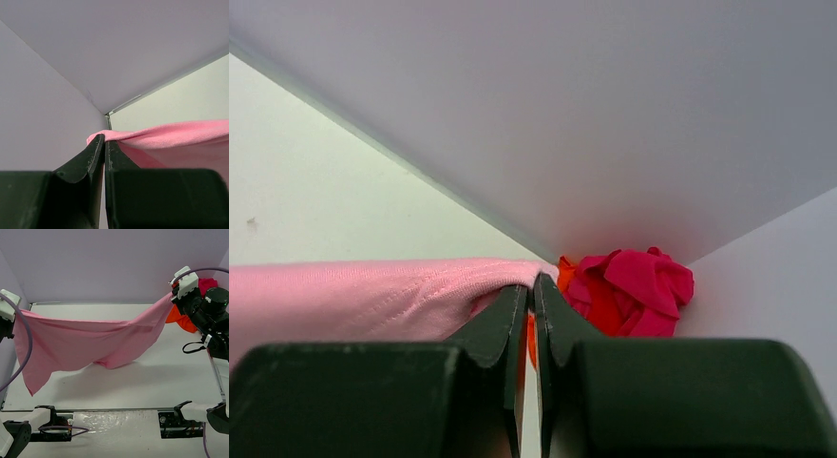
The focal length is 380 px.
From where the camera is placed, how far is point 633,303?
647 mm

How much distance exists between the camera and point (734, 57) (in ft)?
1.568

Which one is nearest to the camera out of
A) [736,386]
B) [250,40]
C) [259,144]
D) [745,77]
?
[736,386]

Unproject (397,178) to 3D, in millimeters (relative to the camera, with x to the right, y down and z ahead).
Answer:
(-263, -98, 743)

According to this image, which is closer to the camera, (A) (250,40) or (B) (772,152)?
(B) (772,152)

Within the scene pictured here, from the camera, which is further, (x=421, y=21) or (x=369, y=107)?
(x=369, y=107)

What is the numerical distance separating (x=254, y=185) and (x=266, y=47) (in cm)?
29.7

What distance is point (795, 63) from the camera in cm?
46.2

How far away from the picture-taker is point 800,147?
530 mm

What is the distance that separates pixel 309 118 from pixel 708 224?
773 millimetres

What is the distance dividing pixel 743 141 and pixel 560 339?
1.912 ft

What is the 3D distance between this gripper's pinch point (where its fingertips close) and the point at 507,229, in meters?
0.675

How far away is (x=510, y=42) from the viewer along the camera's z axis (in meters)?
0.556

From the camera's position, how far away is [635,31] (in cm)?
49.5

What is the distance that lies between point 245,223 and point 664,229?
0.701 metres

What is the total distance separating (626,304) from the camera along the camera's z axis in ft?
2.169

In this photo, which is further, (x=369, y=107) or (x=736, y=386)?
(x=369, y=107)

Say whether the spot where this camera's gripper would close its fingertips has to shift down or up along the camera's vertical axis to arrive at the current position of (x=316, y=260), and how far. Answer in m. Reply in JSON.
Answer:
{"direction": "down", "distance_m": 0.032}

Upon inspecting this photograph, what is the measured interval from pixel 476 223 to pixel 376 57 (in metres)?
0.354

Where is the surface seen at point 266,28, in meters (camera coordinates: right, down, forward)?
(-0.477, -0.359, 0.670)

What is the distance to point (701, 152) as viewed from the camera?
583 millimetres

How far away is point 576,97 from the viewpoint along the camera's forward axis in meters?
0.583

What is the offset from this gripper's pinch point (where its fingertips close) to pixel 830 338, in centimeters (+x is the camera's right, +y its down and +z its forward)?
(35.8, 11.1, 29.2)

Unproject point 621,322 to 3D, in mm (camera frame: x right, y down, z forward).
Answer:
(162, 169, 663)

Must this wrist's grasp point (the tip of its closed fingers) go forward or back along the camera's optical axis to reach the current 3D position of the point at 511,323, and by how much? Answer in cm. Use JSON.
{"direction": "back", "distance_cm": 5.8}

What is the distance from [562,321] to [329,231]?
0.629 m

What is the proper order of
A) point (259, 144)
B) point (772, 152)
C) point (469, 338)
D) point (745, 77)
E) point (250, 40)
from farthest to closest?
point (250, 40) → point (259, 144) → point (772, 152) → point (745, 77) → point (469, 338)
